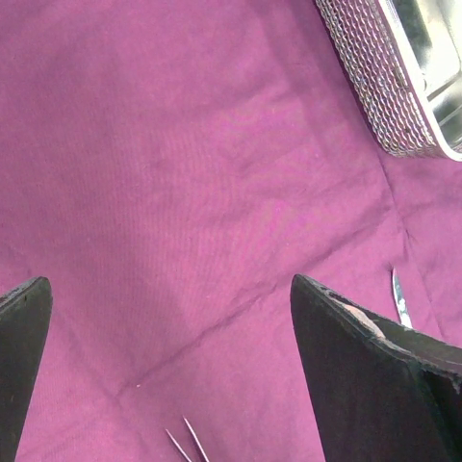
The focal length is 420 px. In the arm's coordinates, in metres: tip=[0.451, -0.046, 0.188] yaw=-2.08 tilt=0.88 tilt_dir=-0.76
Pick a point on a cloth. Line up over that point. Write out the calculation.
Cloth: pixel (117, 146)
Going straight down, the gripper lands at: (105, 249)
Gap right in the picture ≈ 0.010 m
Gap up in the picture ≈ 0.076 m
Picture right, in the arm's axes = (cos(yaw), sin(yaw)) = (cos(-2.08), sin(-2.08)) = (-0.487, -0.873)
Picture up, in the arm's axes = (-sin(yaw), cos(yaw)) = (0.873, -0.487)
Move = gap right * picture right + gap up * picture up = 0.010 * (-0.487, -0.873) + 0.076 * (0.873, -0.487) = (0.061, -0.046) m
Goal = tip + move = (0.451, -0.046) + (0.061, -0.046) = (0.512, -0.092) m
Distance to move = sqrt(0.061^2 + (-0.046)^2) = 0.076 m
Lined up before moving (within 0.02 m)? 0.076 >= 0.02, so no
